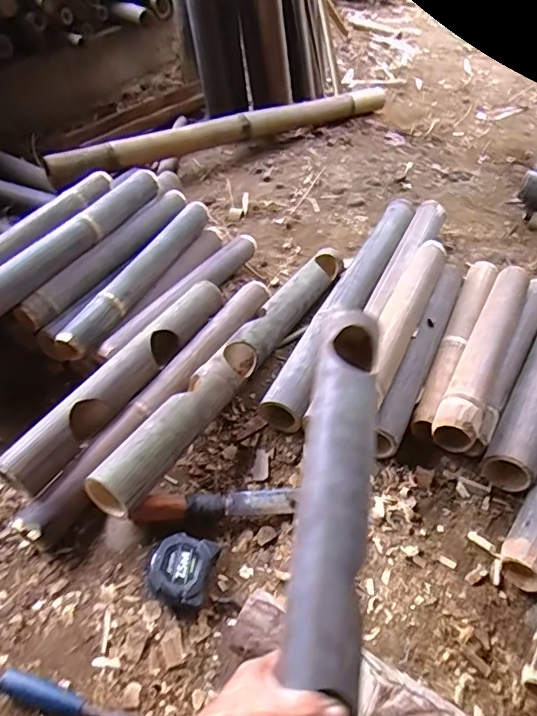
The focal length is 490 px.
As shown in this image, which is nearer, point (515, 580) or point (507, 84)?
point (515, 580)

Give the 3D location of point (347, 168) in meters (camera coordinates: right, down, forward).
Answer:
(0.233, -0.559, 1.453)

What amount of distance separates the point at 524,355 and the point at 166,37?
1739mm

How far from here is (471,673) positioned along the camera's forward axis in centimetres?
58.2

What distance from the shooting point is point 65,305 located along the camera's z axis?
0.92 meters

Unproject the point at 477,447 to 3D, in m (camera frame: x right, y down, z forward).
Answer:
(0.316, 0.136, 0.747)

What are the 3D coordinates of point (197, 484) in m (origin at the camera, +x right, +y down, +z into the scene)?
(-0.109, 0.195, 0.757)

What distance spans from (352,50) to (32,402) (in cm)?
214.4

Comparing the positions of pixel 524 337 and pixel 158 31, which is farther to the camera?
pixel 158 31

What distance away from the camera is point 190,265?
3.435ft

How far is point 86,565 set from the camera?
26.61 inches

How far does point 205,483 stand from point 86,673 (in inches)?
10.90

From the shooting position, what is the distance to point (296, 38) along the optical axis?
1574mm

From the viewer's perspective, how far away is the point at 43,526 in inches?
25.83

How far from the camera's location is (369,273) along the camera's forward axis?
1.01m

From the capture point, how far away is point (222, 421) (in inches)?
32.87

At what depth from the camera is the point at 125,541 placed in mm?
684

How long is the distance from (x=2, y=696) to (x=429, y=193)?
4.586 feet

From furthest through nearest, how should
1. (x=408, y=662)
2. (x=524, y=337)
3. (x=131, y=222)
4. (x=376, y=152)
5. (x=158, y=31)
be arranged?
(x=158, y=31)
(x=376, y=152)
(x=131, y=222)
(x=524, y=337)
(x=408, y=662)

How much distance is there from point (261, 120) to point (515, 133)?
0.84 meters

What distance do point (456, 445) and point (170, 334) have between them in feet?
1.62

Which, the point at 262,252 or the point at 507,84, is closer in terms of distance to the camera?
the point at 262,252

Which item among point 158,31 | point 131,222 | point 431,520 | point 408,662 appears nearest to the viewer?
point 408,662
